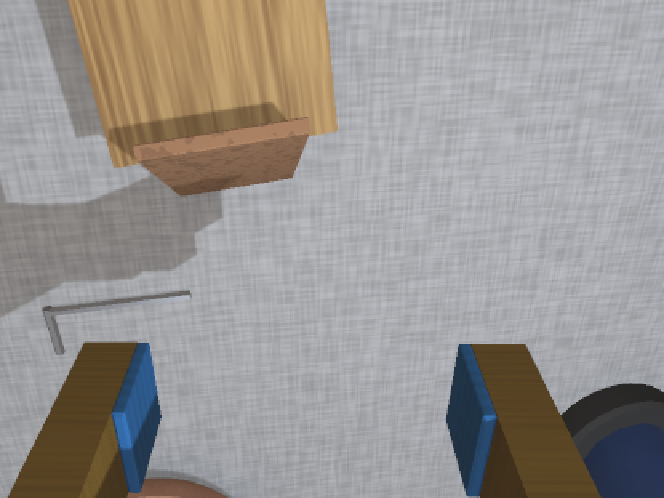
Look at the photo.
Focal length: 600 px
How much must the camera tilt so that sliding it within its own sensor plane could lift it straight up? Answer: 62°.
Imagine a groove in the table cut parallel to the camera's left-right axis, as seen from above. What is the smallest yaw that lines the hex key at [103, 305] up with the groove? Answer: 2°.
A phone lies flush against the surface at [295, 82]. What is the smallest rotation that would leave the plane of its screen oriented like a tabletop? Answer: 0°.
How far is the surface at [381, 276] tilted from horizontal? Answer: 0°.
